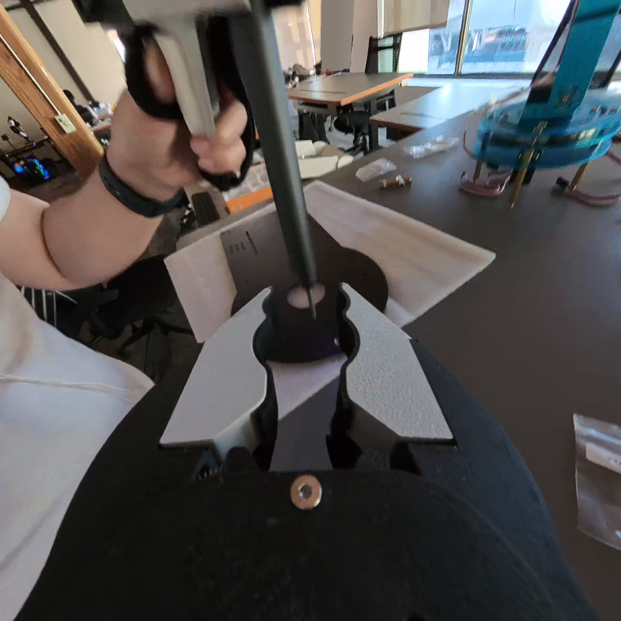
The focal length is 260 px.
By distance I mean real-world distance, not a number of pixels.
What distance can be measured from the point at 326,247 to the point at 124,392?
0.853 feet

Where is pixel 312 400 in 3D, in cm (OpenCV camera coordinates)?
(0.1, 6.8, 19.8)

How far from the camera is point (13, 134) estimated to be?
490.7 centimetres

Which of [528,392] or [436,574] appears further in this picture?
[528,392]

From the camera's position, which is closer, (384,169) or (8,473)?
(8,473)

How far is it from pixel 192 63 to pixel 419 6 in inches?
196.46

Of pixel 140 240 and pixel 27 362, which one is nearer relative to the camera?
pixel 27 362

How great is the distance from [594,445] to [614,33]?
267.9 cm

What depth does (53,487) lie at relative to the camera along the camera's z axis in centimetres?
17.7

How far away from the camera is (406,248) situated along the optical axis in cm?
28.5

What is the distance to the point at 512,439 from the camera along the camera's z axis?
157mm

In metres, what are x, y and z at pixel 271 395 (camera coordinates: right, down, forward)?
(-0.012, 0.026, 0.080)

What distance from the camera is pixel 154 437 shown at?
64mm

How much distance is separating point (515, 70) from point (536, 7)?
17.83 inches

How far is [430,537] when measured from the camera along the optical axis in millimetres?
44

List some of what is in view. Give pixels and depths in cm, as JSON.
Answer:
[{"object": "black plate", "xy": [302, 331], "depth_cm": 23.4}]

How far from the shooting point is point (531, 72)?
9.006 ft

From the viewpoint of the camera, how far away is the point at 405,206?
348mm
